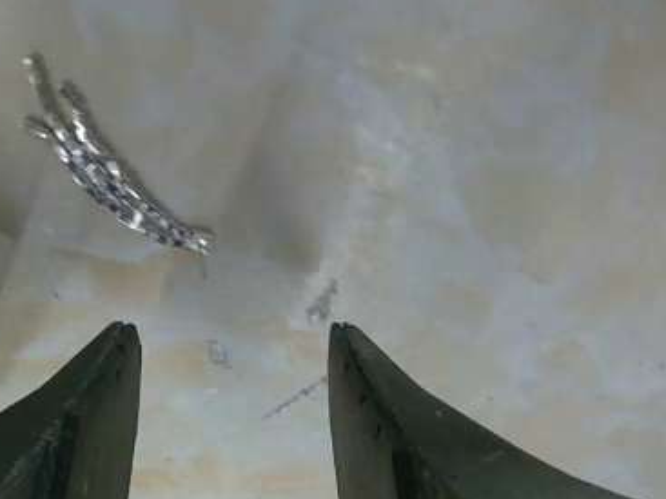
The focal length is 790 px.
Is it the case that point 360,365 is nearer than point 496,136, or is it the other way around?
point 360,365

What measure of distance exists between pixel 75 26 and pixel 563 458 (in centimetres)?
15.1

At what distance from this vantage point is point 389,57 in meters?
0.15

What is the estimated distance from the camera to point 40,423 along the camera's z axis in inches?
3.59

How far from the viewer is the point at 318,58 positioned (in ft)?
0.48

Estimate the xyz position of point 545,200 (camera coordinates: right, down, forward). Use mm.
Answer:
(43, -10, 168)

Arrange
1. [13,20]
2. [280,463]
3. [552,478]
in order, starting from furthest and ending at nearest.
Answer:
[280,463] → [13,20] → [552,478]

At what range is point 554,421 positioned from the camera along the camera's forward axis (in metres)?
0.20

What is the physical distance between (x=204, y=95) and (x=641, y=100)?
8.6 centimetres

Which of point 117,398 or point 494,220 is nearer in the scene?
point 117,398

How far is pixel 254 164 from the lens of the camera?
0.502 feet

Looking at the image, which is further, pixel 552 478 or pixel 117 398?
pixel 117 398

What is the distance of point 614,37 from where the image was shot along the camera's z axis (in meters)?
0.15

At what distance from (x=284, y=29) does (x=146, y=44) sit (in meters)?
0.03

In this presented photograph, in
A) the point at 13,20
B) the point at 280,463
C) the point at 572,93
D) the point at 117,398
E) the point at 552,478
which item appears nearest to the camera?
the point at 552,478

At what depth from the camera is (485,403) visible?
18.9cm

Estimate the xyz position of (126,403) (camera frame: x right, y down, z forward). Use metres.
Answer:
(-0.033, 0.025, 0.122)

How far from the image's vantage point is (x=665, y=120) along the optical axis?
0.541 feet

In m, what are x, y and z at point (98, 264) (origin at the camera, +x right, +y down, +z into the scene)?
(-0.048, 0.003, 0.157)

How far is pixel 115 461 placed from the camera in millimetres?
114

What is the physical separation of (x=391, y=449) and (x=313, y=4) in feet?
0.28

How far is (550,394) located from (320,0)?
107 mm
